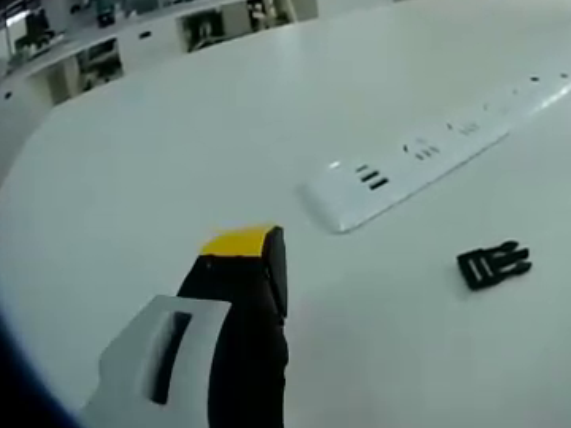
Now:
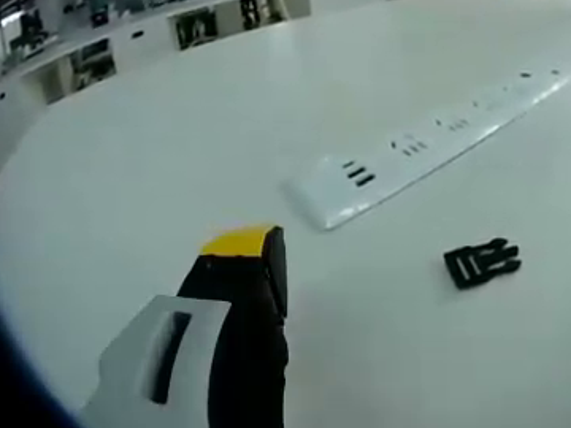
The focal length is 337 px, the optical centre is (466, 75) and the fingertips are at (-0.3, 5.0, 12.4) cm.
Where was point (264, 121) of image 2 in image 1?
[273, 124]
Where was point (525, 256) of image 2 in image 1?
[535, 258]
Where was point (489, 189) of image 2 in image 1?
[500, 192]
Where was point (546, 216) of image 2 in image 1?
[555, 218]
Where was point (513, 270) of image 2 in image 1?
[523, 272]
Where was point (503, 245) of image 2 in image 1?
[514, 247]
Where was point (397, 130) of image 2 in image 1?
[409, 134]
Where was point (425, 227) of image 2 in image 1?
[438, 230]
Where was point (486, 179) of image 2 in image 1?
[497, 183]
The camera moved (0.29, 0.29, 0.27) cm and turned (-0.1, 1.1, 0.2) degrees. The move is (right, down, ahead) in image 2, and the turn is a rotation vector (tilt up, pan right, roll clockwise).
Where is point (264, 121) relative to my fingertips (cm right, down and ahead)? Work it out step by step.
Same point in image 1: (273, 124)
Lens distortion: too large to triangulate
Depth ≈ 25.7 cm
Right of the camera ≈ -17.9 cm
Down from the camera ≈ 4.0 cm
From the fingertips = (right, down, depth) - fingertips = (-17.9, 4.0, 25.7) - (-0.3, 5.0, 12.4) = (-17.6, -1.0, 13.3) cm
Between the fingers? no
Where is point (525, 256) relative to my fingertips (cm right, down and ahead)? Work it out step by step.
Same point in image 1: (535, 258)
Lens distortion: too large to triangulate
Depth ≈ 14.1 cm
Right of the camera ≈ 2.8 cm
Down from the camera ≈ 8.5 cm
From the fingertips = (right, down, depth) - fingertips = (2.8, 8.5, 14.1) - (-0.3, 5.0, 12.4) = (3.1, 3.5, 1.7) cm
Between the fingers? no
